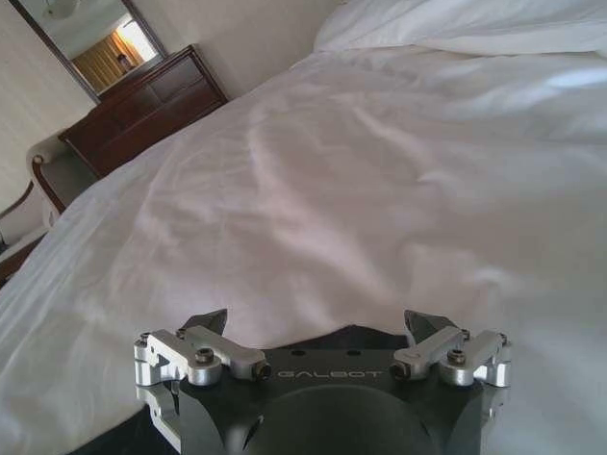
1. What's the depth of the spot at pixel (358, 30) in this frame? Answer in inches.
35.1in
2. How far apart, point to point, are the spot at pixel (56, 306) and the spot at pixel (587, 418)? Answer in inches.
25.3in
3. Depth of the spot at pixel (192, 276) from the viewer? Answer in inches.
16.8in
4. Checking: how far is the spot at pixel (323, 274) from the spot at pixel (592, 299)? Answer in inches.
7.2in
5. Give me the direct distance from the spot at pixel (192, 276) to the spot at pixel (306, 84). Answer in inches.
22.4in
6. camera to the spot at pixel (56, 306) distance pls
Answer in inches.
22.2in
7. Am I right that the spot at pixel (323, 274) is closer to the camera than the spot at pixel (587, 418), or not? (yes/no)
no
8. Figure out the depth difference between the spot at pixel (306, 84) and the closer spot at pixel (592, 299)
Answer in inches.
25.5in
